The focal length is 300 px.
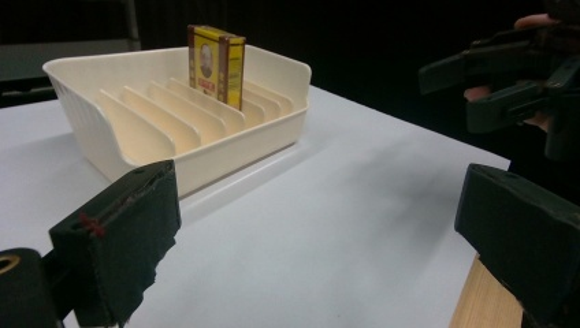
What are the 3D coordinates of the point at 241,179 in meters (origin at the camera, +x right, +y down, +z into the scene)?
(-0.050, 0.016, 0.303)

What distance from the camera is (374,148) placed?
399mm

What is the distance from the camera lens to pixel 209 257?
220 mm

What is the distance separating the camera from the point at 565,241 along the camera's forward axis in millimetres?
59

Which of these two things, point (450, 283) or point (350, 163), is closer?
point (450, 283)

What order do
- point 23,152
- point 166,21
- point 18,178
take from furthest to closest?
1. point 166,21
2. point 23,152
3. point 18,178

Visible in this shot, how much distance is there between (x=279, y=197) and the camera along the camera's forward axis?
288 millimetres

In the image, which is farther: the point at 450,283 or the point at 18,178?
the point at 18,178

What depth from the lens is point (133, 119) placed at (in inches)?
10.25

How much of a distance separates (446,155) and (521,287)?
1.247 feet

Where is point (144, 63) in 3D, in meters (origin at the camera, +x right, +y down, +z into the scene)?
(-0.155, -0.108, 0.315)

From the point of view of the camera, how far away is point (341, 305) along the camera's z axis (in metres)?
0.201

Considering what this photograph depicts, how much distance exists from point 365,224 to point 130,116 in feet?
0.763

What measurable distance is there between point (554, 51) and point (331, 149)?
226 mm

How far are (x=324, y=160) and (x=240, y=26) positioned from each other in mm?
1296

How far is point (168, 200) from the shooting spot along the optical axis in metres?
0.085

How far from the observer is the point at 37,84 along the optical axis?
5.756ft
